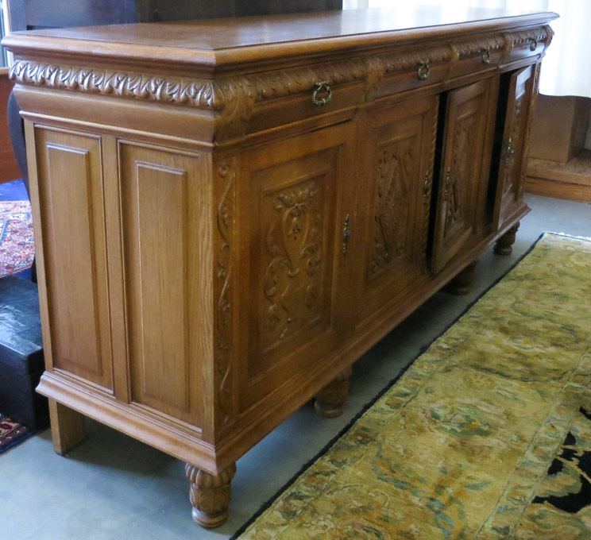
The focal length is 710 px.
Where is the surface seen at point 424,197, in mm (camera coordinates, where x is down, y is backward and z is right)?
(-214, -2092, 381)

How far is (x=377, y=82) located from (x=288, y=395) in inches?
28.4

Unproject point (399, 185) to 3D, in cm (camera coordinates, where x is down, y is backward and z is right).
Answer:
(-23, -193, 28)

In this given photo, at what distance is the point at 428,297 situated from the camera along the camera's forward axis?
219 centimetres

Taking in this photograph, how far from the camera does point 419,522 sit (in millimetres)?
1442

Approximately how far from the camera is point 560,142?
3768 mm

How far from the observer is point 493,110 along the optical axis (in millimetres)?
2488

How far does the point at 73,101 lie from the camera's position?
129 centimetres

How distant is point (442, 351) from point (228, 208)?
1.15 metres

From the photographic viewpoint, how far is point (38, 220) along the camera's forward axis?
1.48m

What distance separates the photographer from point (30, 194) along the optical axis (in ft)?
4.87

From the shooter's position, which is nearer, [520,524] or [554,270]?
[520,524]

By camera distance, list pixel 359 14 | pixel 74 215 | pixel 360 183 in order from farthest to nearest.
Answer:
pixel 359 14
pixel 360 183
pixel 74 215

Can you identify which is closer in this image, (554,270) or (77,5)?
(77,5)

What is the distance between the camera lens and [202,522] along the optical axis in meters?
1.43

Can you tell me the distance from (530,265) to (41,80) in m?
2.13

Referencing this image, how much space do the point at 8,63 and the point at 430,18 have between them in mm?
2880

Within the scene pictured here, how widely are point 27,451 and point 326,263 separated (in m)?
0.82

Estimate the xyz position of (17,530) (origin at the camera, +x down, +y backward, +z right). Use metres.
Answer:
(0.52, -1.41, -0.55)

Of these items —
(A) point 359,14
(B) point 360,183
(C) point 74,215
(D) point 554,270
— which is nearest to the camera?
(C) point 74,215

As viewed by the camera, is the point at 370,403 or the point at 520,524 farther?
the point at 370,403

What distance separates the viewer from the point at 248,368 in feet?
4.67

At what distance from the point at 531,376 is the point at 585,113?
2.36 meters
